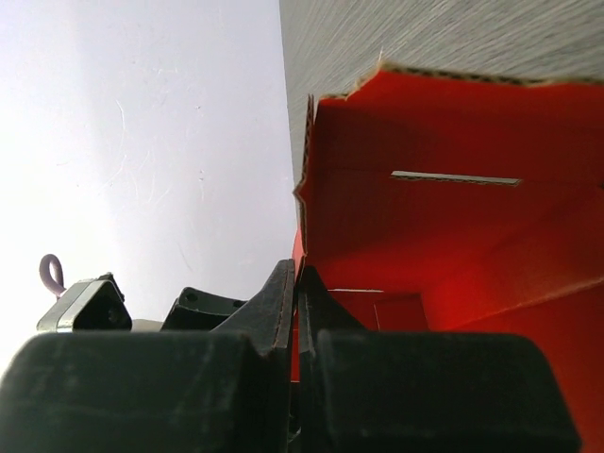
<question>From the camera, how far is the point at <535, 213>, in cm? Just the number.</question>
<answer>11.5</answer>
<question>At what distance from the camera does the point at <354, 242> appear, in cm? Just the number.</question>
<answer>13.8</answer>
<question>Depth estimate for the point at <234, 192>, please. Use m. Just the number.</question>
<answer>0.717</answer>
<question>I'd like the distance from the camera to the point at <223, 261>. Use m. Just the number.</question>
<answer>0.740</answer>
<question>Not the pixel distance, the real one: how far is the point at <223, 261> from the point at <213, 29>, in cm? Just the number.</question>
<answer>43.1</answer>
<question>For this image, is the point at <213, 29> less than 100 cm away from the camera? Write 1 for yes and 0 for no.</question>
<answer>1</answer>
